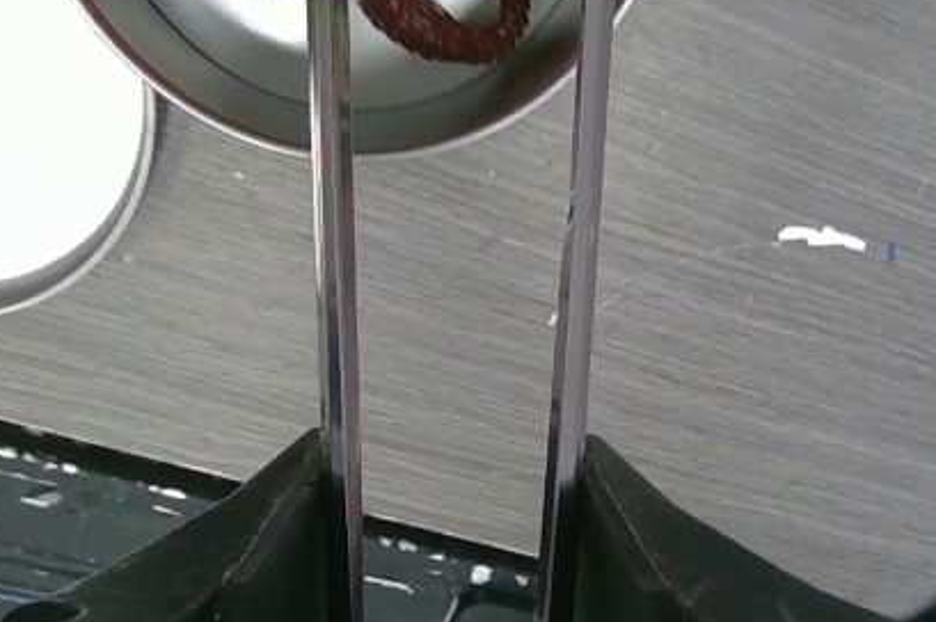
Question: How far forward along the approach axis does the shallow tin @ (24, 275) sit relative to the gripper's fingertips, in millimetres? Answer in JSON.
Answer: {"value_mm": 109}

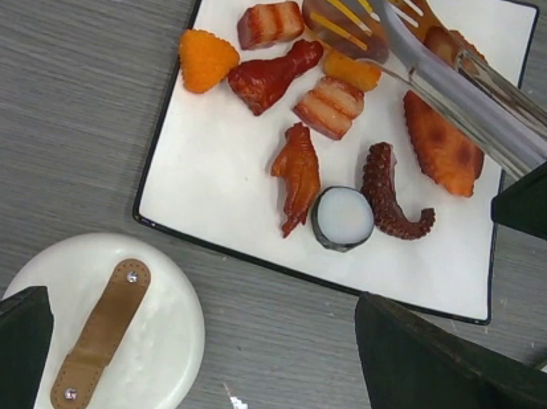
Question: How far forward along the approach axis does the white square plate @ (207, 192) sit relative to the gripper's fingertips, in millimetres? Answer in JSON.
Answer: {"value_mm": 121}

